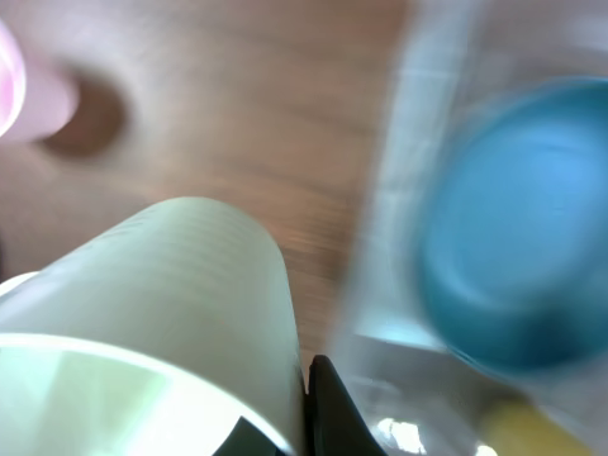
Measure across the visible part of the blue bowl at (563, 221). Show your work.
Physical size ≈ 19.6 cm
Edge pixels: (559, 82), (559, 364)
Apparent size = 364 - 82 = 282 px
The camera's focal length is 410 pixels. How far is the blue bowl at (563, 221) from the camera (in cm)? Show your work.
Distance = focal length × physical size / apparent size = 410 × 19.6 / 282 = 28.5 cm
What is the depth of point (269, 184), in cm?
31.2
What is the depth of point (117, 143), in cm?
30.2
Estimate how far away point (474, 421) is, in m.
0.359
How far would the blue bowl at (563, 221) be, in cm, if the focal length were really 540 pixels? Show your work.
Distance = focal length × physical size / apparent size = 540 × 19.6 / 282 = 37.5 cm
